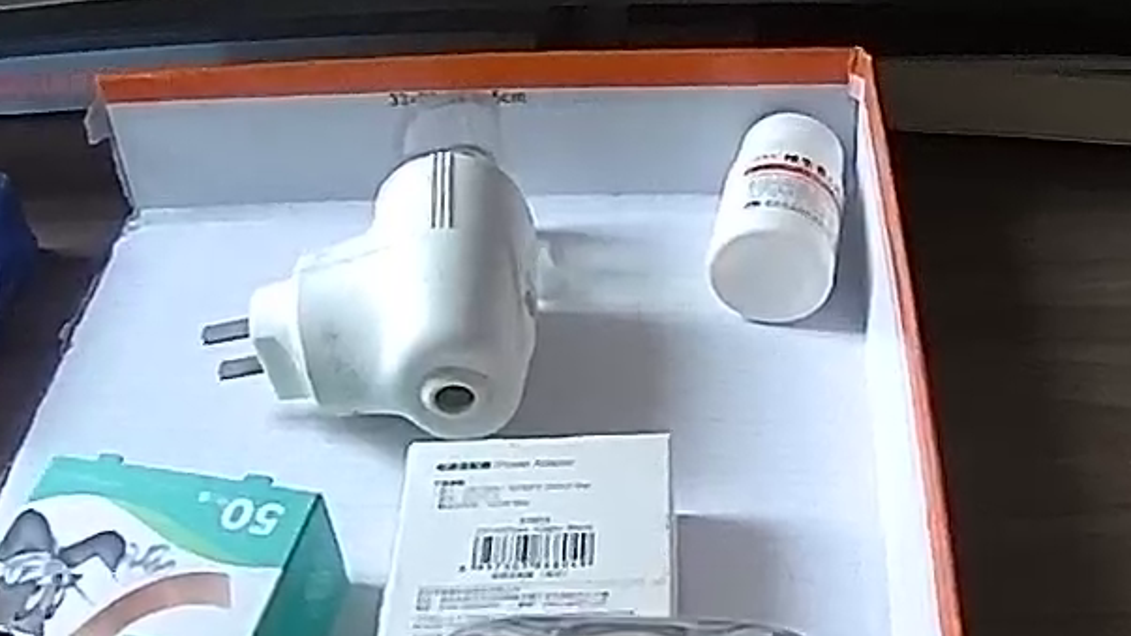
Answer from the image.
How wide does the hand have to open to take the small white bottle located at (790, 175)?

For the small white bottle located at (790, 175), the width is 3.1 cm.

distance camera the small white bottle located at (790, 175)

The image puts the small white bottle located at (790, 175) at a depth of 36.0 cm.

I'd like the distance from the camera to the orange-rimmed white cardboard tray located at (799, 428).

The camera sees the orange-rimmed white cardboard tray located at (799, 428) at a depth of 33.9 cm.

